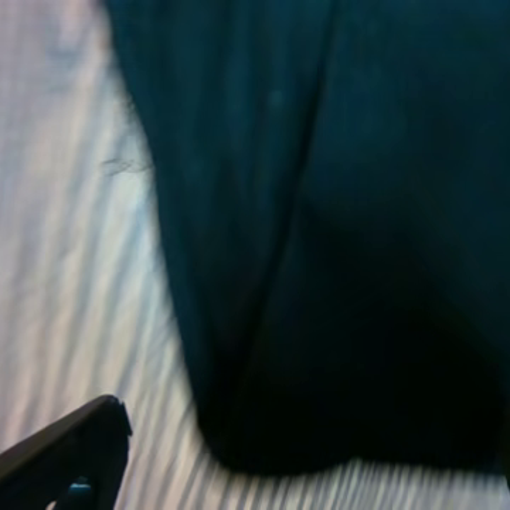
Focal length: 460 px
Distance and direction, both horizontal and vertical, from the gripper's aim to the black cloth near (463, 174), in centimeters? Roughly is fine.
right: 4 / up: 4

